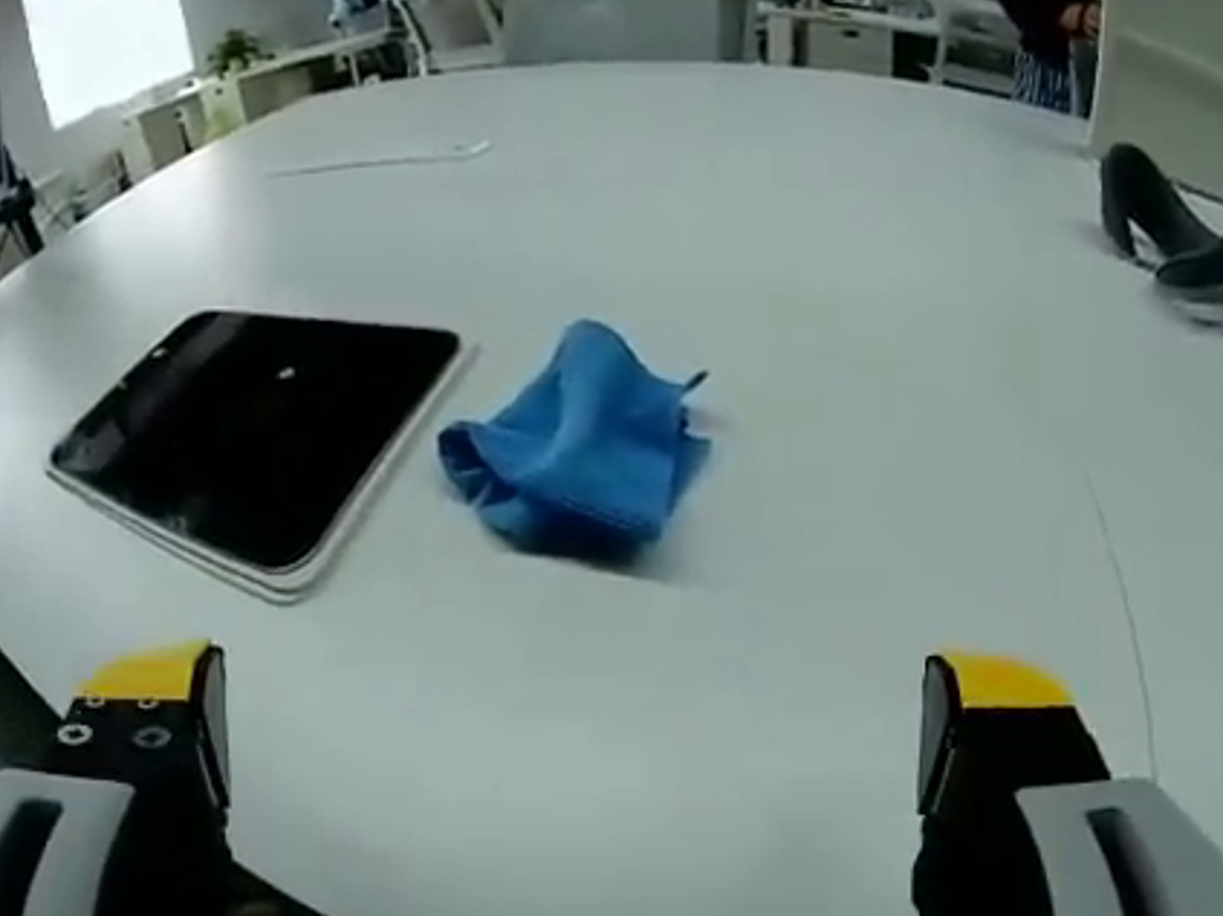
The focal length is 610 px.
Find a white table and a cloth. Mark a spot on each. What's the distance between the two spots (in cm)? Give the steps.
White table: at (886, 553), depth: about 18.5 cm
Cloth: at (582, 443), depth: about 20.1 cm
Offset in the image plane: about 11.6 cm
Depth offset = 20.1 - 18.5 = 1.6 cm
Straight-line distance = sqrt(offset in the image plane^2 + depth offset^2) = sqrt(11.6^2 + 1.6^2) = 11.7 cm
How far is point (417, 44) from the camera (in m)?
2.21
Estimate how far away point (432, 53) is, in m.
2.22
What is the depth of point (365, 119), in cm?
85.9
